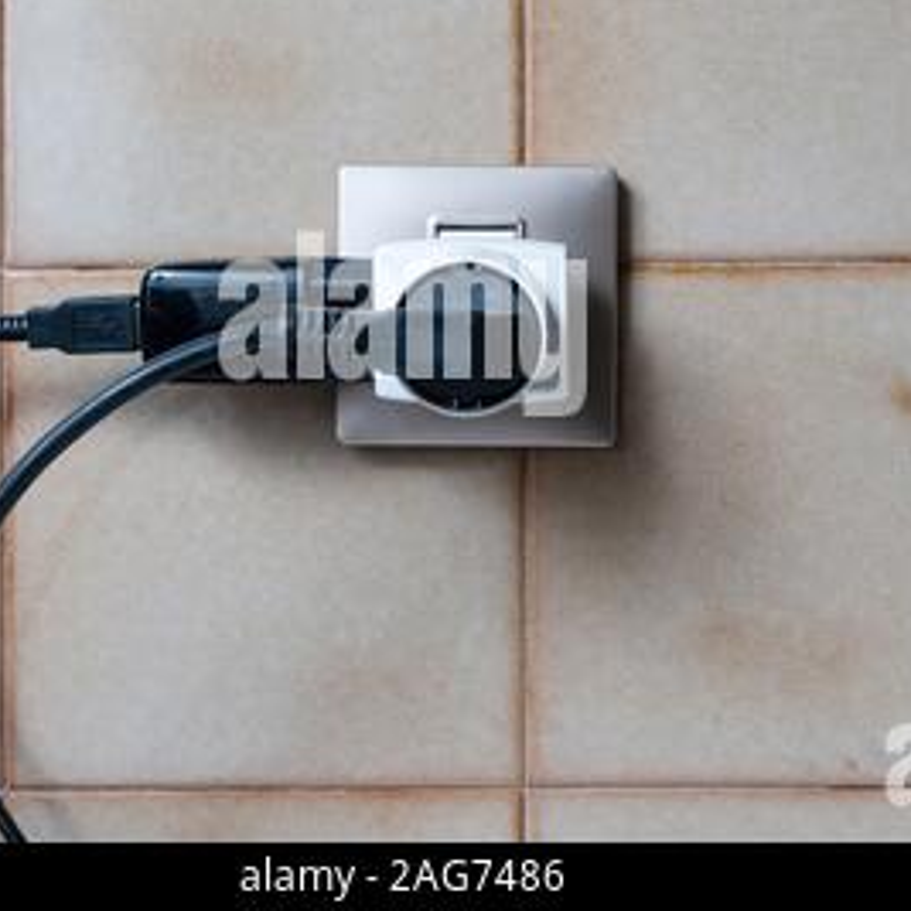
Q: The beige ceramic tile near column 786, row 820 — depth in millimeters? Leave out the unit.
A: 614
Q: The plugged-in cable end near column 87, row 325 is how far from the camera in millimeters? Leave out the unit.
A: 594
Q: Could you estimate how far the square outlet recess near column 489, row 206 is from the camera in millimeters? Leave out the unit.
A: 607
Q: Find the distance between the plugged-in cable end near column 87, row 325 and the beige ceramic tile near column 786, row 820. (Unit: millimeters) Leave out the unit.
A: 248
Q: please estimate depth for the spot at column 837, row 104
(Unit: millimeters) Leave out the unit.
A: 611
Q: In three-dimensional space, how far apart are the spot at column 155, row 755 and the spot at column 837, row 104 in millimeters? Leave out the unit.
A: 275
